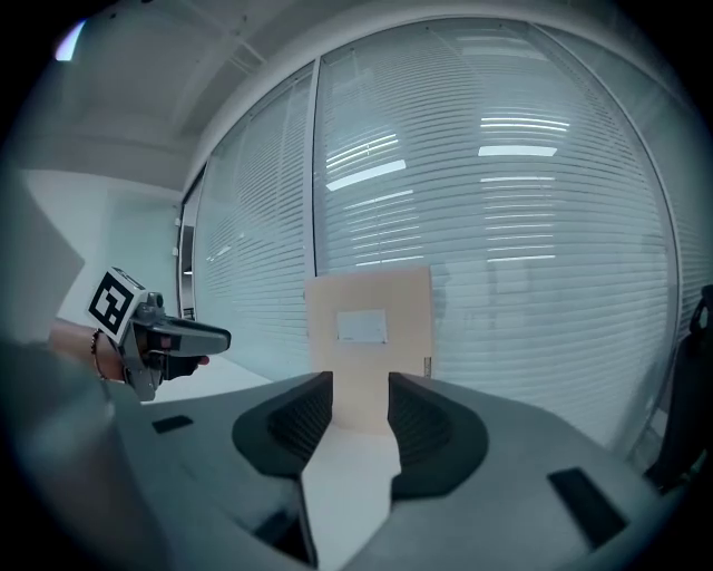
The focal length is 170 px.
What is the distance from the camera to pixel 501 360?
24.3 centimetres

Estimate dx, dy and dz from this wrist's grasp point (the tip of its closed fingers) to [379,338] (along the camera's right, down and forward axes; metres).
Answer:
(0.042, 0.032, 0.157)

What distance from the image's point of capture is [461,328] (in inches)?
11.00

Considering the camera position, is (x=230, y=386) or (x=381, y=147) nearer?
(x=381, y=147)

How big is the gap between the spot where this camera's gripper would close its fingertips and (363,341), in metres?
0.175

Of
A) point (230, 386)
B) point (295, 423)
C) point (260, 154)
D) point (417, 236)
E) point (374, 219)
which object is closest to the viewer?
point (295, 423)

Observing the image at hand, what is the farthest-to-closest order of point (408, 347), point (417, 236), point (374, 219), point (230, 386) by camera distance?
point (230, 386) → point (374, 219) → point (417, 236) → point (408, 347)

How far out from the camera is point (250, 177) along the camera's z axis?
59.6 centimetres

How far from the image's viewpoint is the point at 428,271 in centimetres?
23.6

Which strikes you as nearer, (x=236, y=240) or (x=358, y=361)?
(x=358, y=361)

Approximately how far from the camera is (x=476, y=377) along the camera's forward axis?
0.863 feet

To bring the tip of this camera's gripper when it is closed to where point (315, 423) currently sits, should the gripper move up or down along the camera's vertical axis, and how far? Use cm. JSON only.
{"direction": "down", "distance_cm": 2.4}

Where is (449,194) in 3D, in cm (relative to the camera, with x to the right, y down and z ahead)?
(18.0, -17.9, 28.3)

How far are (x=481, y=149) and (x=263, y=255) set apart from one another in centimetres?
66.7

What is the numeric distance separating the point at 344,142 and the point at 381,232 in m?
0.299

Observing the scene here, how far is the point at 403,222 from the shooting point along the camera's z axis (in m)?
0.325

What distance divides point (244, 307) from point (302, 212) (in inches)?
16.87

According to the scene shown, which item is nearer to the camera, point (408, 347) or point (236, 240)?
point (408, 347)

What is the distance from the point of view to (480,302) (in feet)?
0.869

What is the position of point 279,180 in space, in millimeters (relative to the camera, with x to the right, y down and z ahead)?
(-276, -371, 504)

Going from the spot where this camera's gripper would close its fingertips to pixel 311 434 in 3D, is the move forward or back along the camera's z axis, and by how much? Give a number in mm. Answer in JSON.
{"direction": "back", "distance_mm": 35}

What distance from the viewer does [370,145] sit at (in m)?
0.351

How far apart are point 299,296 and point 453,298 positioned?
37.9cm

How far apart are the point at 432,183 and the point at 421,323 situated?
0.278 meters

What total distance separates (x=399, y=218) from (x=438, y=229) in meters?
0.082

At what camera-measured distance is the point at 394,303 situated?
0.832 ft

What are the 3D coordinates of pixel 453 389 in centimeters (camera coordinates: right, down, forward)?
(4.9, 5.3, 7.1)
